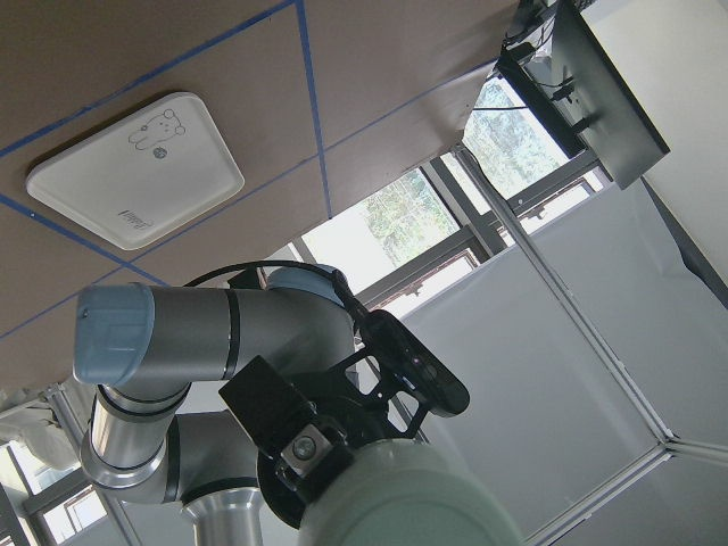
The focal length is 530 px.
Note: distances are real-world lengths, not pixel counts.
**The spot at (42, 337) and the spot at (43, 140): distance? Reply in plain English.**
The distance separating the spot at (42, 337) and the spot at (43, 140) is roughly 56.5 cm.

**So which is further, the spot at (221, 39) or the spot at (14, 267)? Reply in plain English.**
Of the spot at (221, 39) and the spot at (14, 267), the more distant from the viewpoint is the spot at (14, 267).

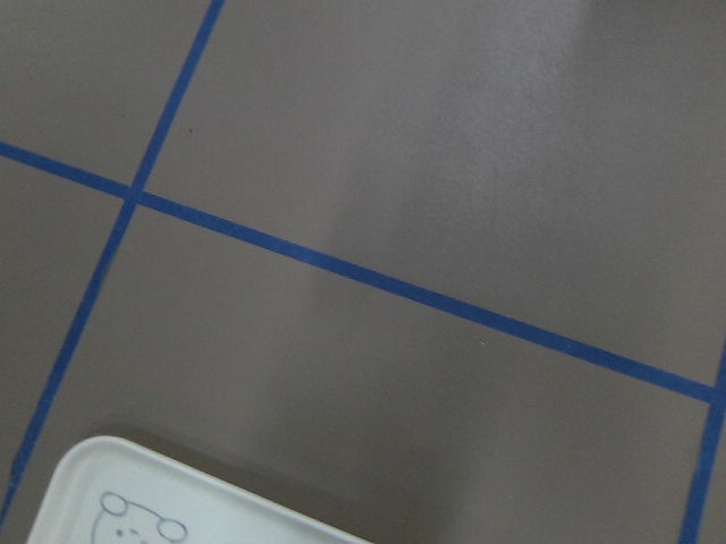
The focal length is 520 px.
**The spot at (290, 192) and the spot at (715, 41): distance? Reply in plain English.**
The distance separating the spot at (290, 192) and the spot at (715, 41) is roughly 31.2 cm.

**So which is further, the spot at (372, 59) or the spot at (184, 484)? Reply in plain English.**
Of the spot at (372, 59) and the spot at (184, 484), the more distant from the viewpoint is the spot at (372, 59).

